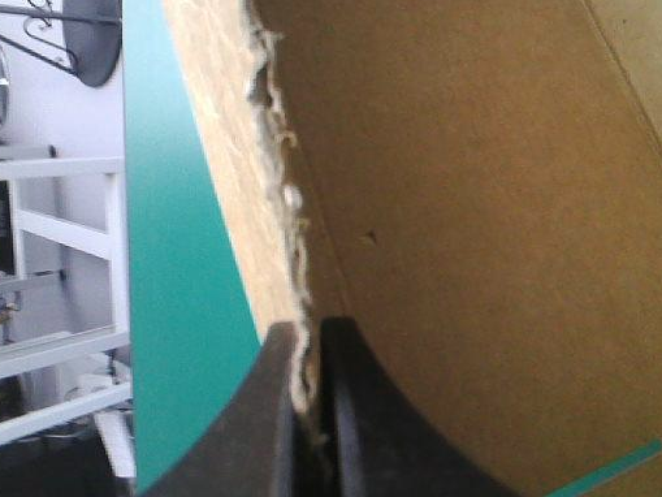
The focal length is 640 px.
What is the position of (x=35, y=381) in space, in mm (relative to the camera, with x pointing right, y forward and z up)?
(-1396, 3081, -627)

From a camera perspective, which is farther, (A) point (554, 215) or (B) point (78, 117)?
(B) point (78, 117)

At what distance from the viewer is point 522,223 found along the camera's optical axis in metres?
0.173

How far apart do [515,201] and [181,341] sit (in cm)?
44.4

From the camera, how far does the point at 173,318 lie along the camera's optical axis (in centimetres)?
57.2

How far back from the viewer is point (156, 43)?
52.8 centimetres

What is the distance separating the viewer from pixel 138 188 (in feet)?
1.929

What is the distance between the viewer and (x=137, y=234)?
1.978ft

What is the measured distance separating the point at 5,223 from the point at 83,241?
0.861 meters

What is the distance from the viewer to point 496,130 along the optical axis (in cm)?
17.6

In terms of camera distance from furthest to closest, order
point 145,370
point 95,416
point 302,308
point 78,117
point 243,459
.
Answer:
point 78,117
point 95,416
point 145,370
point 302,308
point 243,459

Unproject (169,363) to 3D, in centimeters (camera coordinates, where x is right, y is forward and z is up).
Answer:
(-14.6, 59.1, -10.4)

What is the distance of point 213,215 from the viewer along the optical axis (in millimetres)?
501

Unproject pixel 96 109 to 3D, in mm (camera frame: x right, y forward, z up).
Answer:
(-921, 2474, 545)

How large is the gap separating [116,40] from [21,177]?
2.239 feet

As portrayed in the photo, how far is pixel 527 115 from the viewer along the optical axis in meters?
0.179

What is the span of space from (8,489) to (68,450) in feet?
0.633

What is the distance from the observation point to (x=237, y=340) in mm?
504

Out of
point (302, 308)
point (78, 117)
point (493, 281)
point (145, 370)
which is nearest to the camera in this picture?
point (302, 308)

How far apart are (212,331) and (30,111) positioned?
2.842 meters

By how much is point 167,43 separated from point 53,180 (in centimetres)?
248.9

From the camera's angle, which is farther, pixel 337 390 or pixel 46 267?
pixel 46 267
